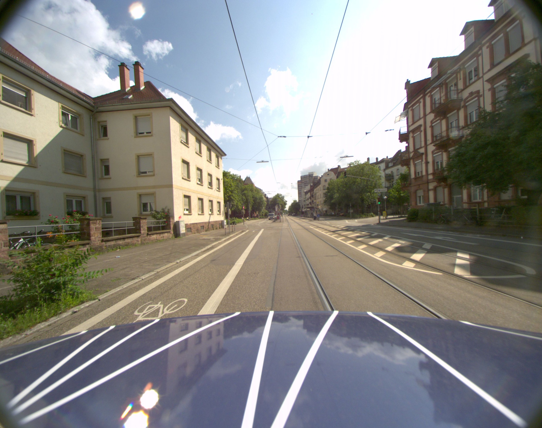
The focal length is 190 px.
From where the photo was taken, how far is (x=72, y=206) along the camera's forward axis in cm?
1485

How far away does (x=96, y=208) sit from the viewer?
1451cm

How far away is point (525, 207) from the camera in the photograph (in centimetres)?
1113

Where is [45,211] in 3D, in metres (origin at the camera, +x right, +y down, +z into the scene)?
(-13.58, -0.28, 11.40)

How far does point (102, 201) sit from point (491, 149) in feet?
85.3

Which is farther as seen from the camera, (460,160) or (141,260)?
(460,160)

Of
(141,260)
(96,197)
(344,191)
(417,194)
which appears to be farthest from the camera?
(344,191)

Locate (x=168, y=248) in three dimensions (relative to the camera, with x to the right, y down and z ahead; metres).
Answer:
(-5.68, 1.79, 10.42)

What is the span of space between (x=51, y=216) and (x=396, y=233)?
72.8 feet

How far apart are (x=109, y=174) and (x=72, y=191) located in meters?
3.23

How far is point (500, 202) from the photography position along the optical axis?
611 inches

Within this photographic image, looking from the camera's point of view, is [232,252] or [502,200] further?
[502,200]

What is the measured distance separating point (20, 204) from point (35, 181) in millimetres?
1463

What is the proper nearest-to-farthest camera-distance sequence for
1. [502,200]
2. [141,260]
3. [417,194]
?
[141,260], [502,200], [417,194]

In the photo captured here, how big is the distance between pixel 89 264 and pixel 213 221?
1873 centimetres

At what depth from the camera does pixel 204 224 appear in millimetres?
19646

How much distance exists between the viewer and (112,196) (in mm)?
14603

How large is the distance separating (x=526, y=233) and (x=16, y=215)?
26.5m

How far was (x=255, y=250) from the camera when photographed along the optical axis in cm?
901

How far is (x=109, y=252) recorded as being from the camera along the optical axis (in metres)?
8.91

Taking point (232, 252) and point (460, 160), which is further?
point (460, 160)

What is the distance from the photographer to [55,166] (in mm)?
11969

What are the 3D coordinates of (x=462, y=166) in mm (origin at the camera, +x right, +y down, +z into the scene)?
(13019, -3382, 13001)
